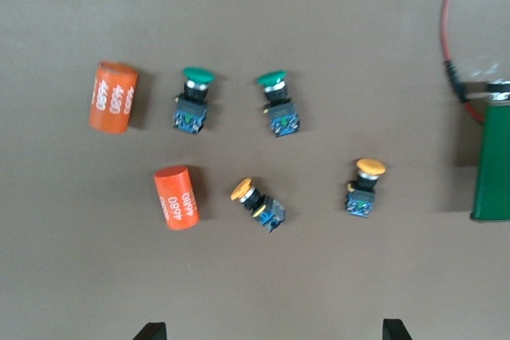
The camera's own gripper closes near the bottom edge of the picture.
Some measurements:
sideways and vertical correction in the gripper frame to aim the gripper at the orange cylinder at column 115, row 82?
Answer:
The alignment correction needed for the orange cylinder at column 115, row 82 in the gripper's own frame is 8.4 inches left and 6.6 inches up.
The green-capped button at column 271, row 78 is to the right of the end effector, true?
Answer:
no
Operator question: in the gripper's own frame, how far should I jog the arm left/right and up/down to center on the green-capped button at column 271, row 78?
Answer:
Move the gripper 1.0 inches left and 6.8 inches up.
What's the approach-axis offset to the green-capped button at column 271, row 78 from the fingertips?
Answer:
Around 11.7 inches to go.
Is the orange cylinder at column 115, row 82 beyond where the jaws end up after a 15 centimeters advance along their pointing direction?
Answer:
yes
